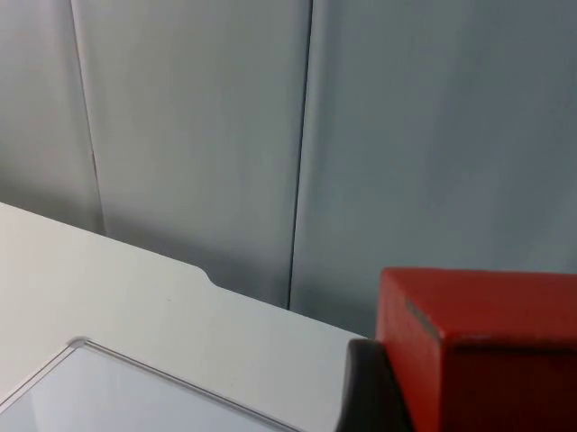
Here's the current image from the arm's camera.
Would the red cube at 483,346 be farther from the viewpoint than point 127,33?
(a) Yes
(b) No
b
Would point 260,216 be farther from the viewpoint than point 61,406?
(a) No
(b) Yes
b
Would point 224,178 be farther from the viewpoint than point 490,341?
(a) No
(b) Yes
b
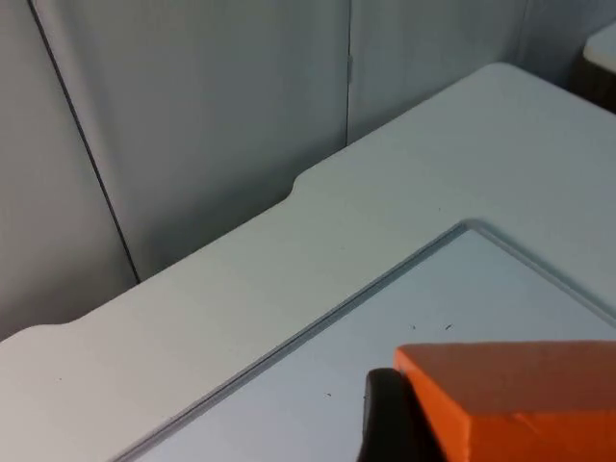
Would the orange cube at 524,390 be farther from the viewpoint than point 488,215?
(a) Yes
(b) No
b
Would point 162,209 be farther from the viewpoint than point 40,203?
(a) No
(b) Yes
b
